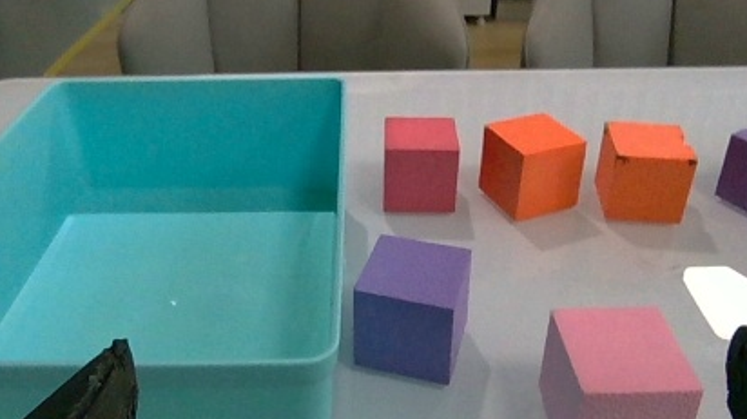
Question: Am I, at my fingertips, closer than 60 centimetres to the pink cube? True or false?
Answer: true

